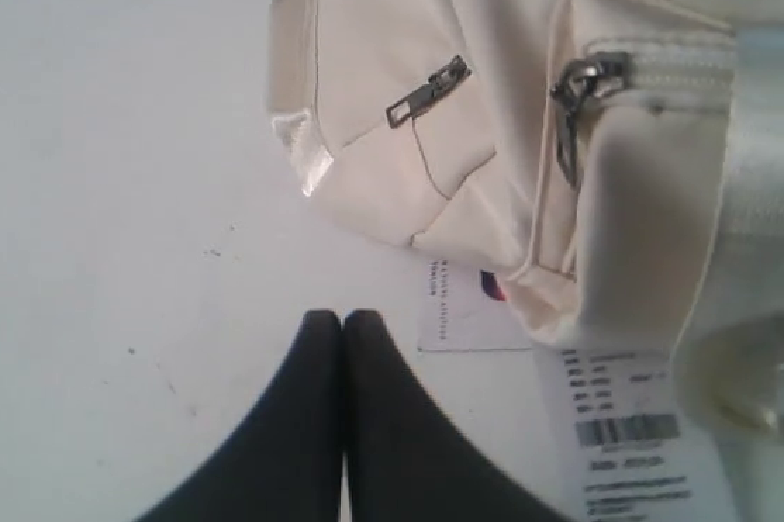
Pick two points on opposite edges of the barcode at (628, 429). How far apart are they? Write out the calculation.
Real size ≈ 2.7 cm
Opposite edges: (578, 434), (677, 425)
Size in the image = √((677 - 578)² + (434 - 425)²) = 99 px
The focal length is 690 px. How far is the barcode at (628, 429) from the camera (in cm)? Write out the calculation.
Distance from the camera = focal length × real size / size in the image = 690 × 2.7 / 99 = 18.8 cm
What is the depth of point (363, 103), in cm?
26.5
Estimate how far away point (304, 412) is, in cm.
8.3
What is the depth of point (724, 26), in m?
0.133
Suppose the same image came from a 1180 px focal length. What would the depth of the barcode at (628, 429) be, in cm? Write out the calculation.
Distance from the camera = focal length × real size / size in the image = 1180 × 2.7 / 99 = 32.2 cm
